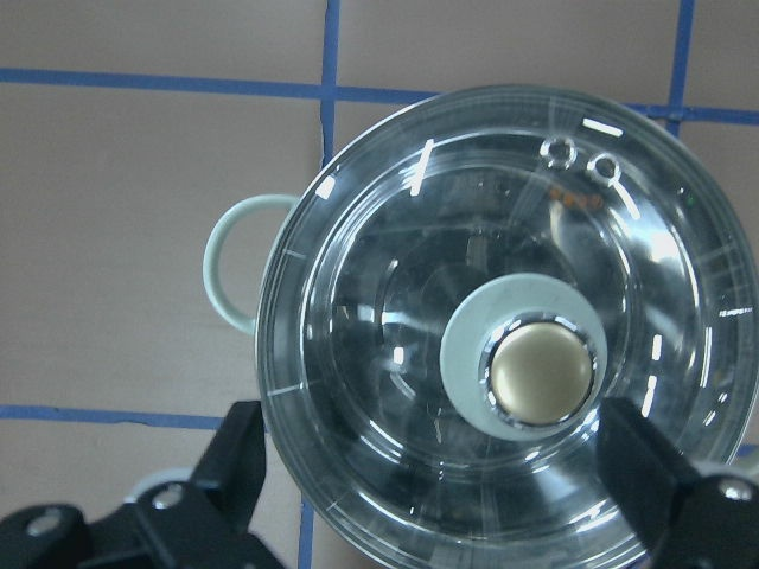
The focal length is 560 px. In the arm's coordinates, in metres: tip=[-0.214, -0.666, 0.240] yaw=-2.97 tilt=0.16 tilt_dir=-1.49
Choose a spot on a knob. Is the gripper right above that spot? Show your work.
Knob: at (541, 371)
Where the gripper would land: (408, 321)
Offset right in the image ~ 0.044 m
Offset up in the image ~ 0.003 m
Image right, in the arm's axes = (cos(yaw), sin(yaw)) = (cos(-2.97), sin(-2.97)) = (-0.985, -0.171)
Image up, in the arm's axes = (-sin(yaw), cos(yaw)) = (0.171, -0.985)
Move = offset right * image right + offset up * image up = 0.044 * (-0.985, -0.171) + 0.003 * (0.171, -0.985) = (-0.043, -0.010) m
Goal = tip + move = (-0.214, -0.666) + (-0.043, -0.010) = (-0.257, -0.676) m
Distance to move = sqrt((-0.043)**2 + (-0.010)**2) = 0.044 m
Lined up (within 0.02 m)? 0.044 >= 0.02, so no
